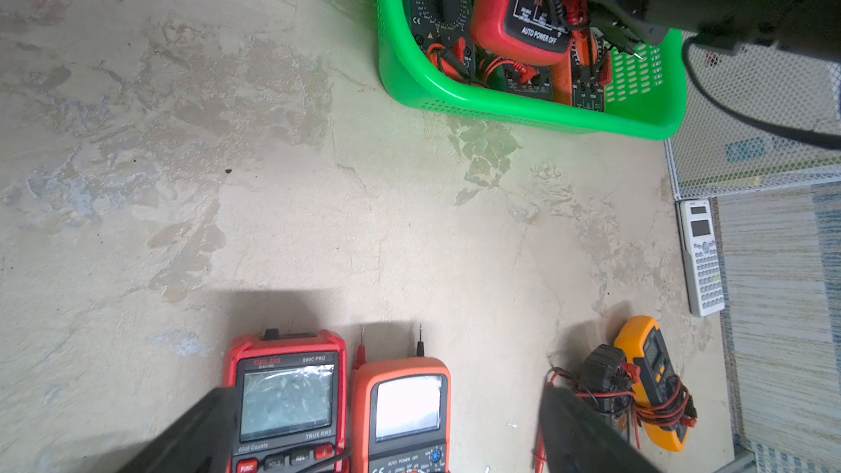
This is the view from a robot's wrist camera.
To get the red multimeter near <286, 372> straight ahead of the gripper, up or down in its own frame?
down
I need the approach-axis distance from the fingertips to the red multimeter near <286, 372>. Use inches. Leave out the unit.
3.3
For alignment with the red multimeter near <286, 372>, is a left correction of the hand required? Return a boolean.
True
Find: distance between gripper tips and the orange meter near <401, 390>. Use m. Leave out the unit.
0.165
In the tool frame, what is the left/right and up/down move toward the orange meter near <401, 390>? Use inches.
0.3 to the right, 5.1 down
